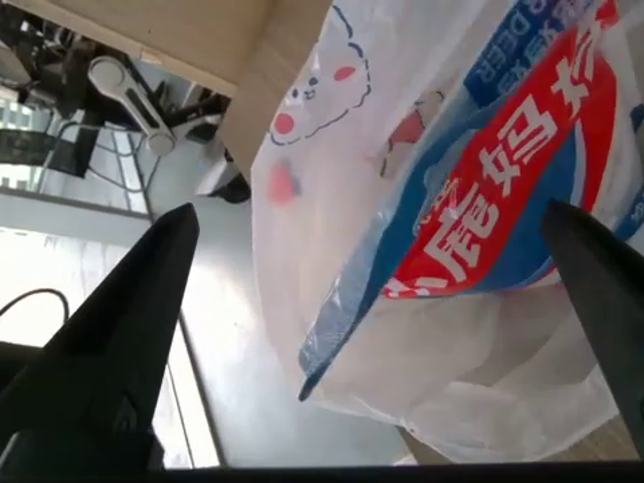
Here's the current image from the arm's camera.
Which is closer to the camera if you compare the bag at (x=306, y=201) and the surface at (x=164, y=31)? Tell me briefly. The nearer one is the bag at (x=306, y=201).
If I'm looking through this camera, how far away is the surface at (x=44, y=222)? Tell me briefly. Maybe 248.0cm.
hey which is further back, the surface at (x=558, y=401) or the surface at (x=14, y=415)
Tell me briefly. The surface at (x=558, y=401) is further.
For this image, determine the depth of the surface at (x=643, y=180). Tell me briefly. 17.3cm from the camera.
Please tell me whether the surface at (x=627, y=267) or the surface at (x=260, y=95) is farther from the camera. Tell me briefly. It would be the surface at (x=260, y=95).
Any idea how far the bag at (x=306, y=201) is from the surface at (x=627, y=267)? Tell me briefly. Approximately 19.5cm.
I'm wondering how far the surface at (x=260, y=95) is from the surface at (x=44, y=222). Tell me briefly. Roughly 250.1cm.
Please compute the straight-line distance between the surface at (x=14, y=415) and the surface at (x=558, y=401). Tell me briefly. Roughly 20.1cm.
